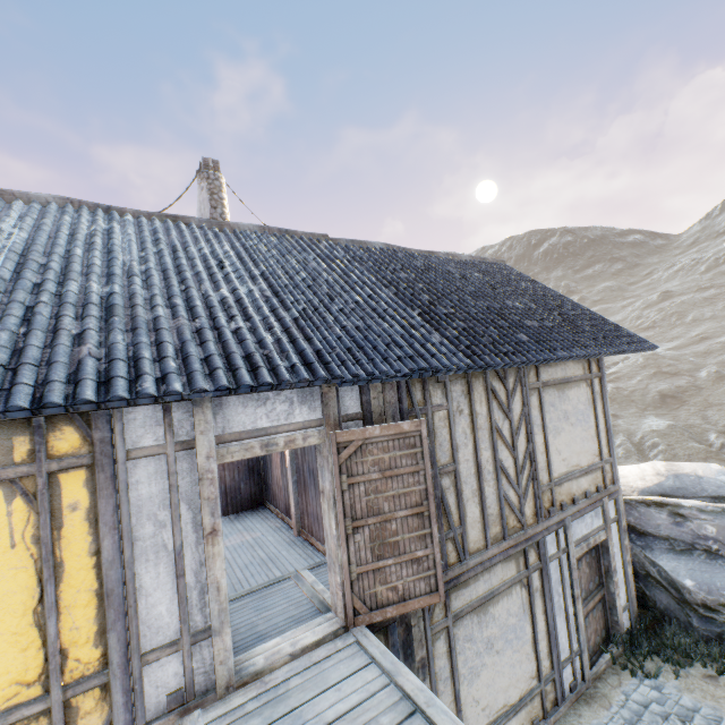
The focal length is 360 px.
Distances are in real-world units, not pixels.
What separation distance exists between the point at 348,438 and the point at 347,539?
1126mm

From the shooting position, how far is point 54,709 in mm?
2803

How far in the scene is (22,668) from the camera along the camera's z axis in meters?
2.75

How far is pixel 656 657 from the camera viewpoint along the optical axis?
6875 millimetres

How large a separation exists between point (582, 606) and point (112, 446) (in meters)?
8.05

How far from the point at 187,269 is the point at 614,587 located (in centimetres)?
949

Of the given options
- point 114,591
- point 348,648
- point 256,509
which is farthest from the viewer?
point 256,509

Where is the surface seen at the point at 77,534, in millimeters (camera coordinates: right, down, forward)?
(-2352, 1417, 2992)

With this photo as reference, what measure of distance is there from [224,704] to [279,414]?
2629mm

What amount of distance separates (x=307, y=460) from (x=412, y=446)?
2705 mm

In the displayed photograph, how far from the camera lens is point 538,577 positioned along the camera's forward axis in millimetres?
6035

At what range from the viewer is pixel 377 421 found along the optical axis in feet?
15.2

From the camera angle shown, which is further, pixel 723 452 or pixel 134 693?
pixel 723 452

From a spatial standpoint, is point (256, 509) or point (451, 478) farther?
point (256, 509)

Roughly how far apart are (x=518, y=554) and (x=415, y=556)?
2519mm

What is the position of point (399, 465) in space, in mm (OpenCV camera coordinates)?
(441, 1228, 4344)

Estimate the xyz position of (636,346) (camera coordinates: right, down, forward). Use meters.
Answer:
(5.62, -0.34, 7.45)

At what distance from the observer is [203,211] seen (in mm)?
9664

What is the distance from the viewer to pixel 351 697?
3.22m

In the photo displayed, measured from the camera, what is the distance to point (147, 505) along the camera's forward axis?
10.7ft

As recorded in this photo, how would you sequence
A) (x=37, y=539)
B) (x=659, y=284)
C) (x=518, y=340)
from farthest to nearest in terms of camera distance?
(x=659, y=284), (x=518, y=340), (x=37, y=539)

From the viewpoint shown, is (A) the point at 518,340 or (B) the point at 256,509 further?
(B) the point at 256,509

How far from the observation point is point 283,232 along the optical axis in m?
7.22
